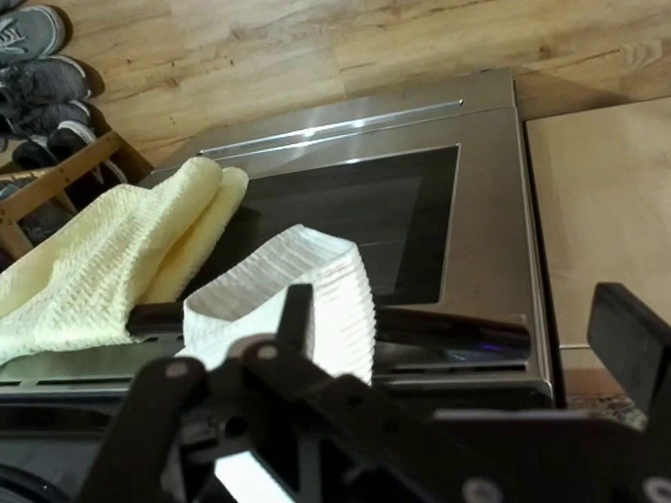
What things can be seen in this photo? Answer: An oven with cloths hanging on its handle, a wooden floor, some shoes by a wooden rack, and parts of a black gripper.
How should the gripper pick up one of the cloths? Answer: Pinch a fold and lift it off the bar.
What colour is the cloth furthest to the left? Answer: Pale yellow.
Please compare the spot at pixel (602, 286) and the spot at pixel (210, 107) and say which is nearer to the camera. Answer: the spot at pixel (602, 286)
Looking from the camera, how much further away is the spot at pixel (50, 97) than the oven door at (414, 223)? Answer: 735 mm
